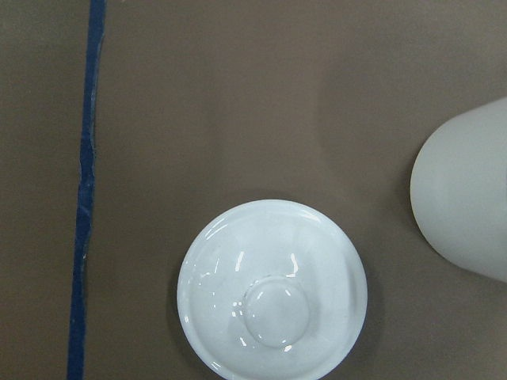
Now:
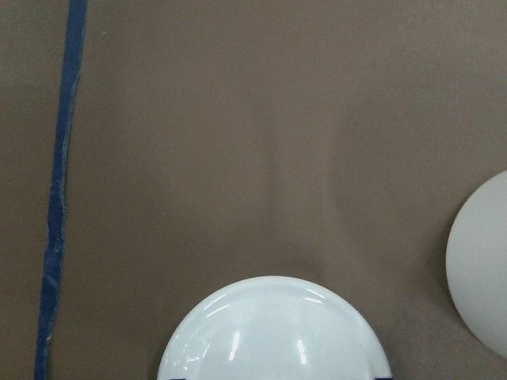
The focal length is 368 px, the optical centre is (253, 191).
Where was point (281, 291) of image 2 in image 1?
[277, 212]
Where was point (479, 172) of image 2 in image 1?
[437, 117]
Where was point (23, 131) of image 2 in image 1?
[56, 84]
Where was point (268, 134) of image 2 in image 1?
[264, 86]
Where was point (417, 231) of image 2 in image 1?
[387, 165]
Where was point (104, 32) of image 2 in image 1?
[123, 0]
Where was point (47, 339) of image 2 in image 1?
[83, 258]
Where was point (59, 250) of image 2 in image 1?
[91, 184]
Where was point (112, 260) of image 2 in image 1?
[135, 192]
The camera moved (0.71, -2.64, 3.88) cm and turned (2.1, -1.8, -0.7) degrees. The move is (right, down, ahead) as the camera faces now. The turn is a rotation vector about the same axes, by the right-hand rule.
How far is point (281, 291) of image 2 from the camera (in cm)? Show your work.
In image 1: (277, 212)
Lens distortion: small
Without the rotation = (277, 212) rotated by (-2.1, 1.8, 0.7) degrees = (288, 226)
Disparity in y = 226 − 291 = -65 px
Pixels from centre = 226 − 191 = 35 px
Depth = (focal length × move down − pixels from centre × move ahead) ÷ disparity = (368 × (-2.64) − 35 × 3.88) ÷ (-65) = (-971.52 − 135.8) ÷ (-65) = -1107.32 ÷ (-65) = 17.0 cm
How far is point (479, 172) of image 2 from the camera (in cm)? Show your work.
In image 1: (437, 117)
Lens distortion: small
Without the rotation = (437, 117) rotated by (-2.1, 1.8, 0.7) degrees = (451, 132)
Disparity in y = 132 − 172 = -40 px
Pixels from centre = 132 − 191 = -59 px
Depth = (focal length × move down − pixels from centre × move ahead) ÷ disparity = (368 × (-2.64) − (-59) × 3.88) ÷ (-40) = (-971.52 − (-228.92)) ÷ (-40) = -742.6 ÷ (-40) = 18.6 cm
